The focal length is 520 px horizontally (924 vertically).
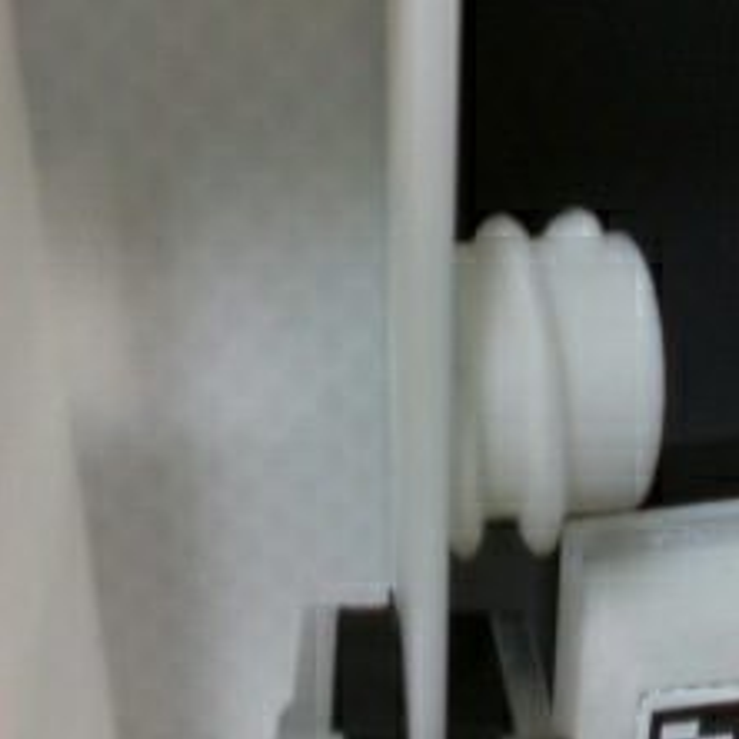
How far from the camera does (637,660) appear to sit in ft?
0.329

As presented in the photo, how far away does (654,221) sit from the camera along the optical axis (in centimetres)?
9.4

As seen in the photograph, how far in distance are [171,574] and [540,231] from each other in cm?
8.9

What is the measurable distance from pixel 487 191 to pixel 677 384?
0.142ft

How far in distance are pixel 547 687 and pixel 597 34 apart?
7.6 centimetres

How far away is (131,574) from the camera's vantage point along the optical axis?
0.393 ft

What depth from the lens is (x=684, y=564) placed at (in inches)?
3.84

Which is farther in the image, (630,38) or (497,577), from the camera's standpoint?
(497,577)

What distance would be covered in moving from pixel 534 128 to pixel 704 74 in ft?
0.096

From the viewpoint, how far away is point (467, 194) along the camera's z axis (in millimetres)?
93

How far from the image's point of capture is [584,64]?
0.088 meters

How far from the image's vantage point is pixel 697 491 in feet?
0.347

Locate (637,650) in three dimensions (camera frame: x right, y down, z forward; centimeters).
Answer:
(5.1, 3.0, 10.0)

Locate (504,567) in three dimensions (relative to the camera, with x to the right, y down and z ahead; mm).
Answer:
(28, 23, 109)

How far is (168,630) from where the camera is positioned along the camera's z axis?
0.123m

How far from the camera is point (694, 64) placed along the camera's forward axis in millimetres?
89

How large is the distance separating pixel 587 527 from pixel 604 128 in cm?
4.2

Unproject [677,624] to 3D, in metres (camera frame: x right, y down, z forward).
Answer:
(0.058, 0.027, 0.099)
